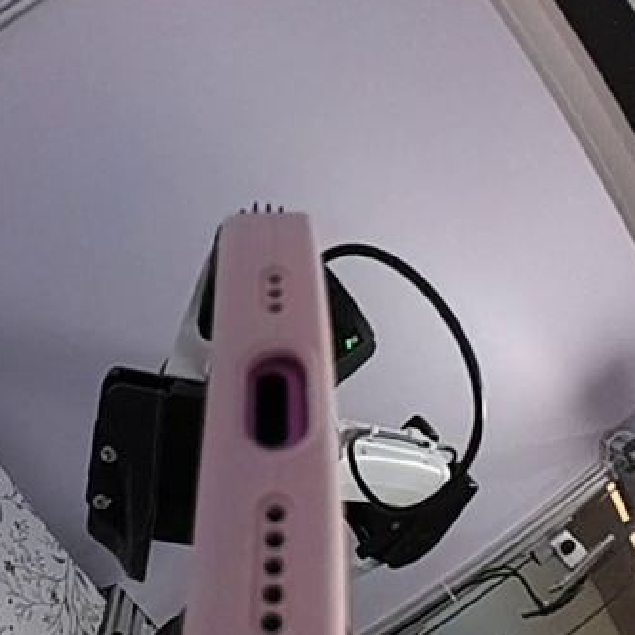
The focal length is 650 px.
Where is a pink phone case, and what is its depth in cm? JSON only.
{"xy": [266, 630], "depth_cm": 5.1}
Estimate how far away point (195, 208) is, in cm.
82.3
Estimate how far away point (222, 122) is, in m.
0.821
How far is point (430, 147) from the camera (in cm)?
84.7
